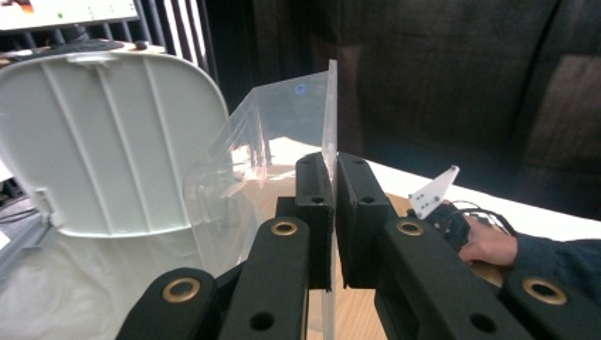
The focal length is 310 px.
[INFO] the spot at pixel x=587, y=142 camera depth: 108.2 cm
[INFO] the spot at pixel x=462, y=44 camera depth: 114.2 cm
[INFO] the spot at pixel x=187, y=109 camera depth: 23.5 cm
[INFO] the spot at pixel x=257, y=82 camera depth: 158.1 cm
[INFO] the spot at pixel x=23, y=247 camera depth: 23.2 cm
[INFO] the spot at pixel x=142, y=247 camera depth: 32.0 cm
